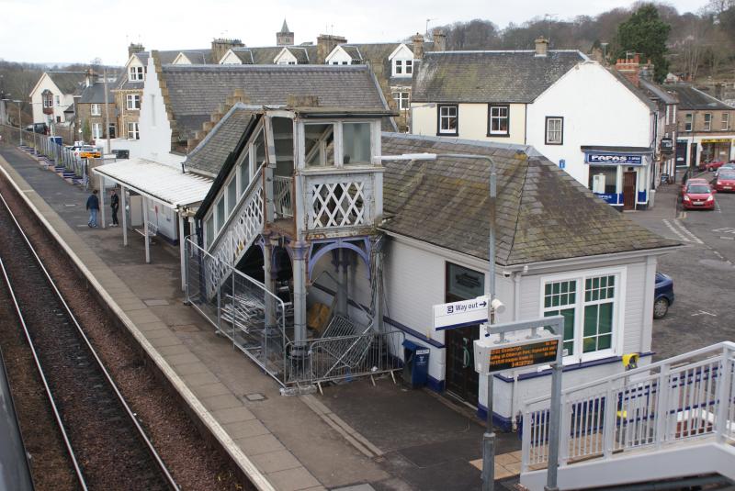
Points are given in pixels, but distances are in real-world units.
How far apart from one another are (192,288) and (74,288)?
429 centimetres

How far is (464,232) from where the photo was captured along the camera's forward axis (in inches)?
577

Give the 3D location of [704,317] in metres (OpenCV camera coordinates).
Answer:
(8.76, 1.86, 21.03)

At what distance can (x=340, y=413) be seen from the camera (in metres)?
14.7

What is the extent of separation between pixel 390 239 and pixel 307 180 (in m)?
2.27

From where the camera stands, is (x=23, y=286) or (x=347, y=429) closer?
(x=347, y=429)

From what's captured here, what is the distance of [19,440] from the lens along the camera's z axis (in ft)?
31.8

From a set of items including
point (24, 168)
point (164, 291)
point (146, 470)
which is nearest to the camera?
point (146, 470)

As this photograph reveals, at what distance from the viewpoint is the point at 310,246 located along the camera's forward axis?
1606 cm

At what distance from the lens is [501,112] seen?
42.6 meters

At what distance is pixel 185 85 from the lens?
3080 cm

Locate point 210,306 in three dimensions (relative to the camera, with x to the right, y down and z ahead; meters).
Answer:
(-4.14, 1.63, 21.36)

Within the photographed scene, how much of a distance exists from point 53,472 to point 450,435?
21.2ft

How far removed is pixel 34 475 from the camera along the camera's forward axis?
12.6m

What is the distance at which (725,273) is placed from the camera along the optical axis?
26094 millimetres

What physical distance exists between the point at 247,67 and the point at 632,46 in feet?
172

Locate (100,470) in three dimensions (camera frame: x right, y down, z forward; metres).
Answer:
(-4.28, 3.61, 12.95)

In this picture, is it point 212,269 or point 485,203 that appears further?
point 212,269

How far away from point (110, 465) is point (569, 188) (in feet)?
30.9

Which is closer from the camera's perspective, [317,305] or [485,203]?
[485,203]

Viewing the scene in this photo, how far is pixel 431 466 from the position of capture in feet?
41.2

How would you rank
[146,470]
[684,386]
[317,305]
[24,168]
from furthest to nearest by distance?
[24,168], [317,305], [146,470], [684,386]

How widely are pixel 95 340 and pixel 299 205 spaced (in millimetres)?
7275
